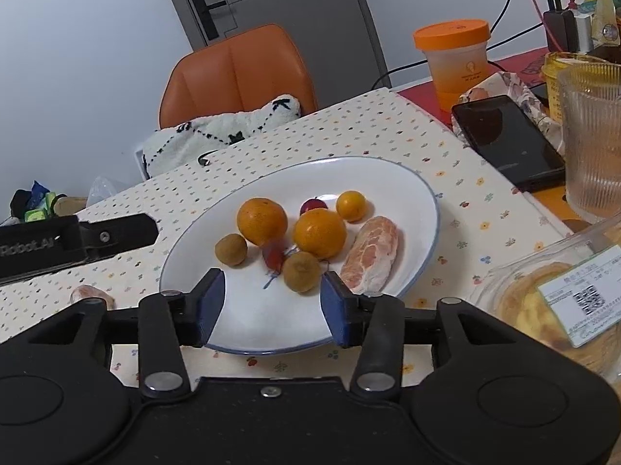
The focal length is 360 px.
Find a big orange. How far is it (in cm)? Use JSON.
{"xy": [261, 219], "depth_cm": 28.4}
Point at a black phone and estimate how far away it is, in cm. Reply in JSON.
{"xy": [496, 125], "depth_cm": 30.9}
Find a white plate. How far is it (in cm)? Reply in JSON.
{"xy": [272, 320], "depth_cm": 23.1}
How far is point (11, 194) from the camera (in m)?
1.796
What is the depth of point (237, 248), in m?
0.287
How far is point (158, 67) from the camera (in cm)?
163.9
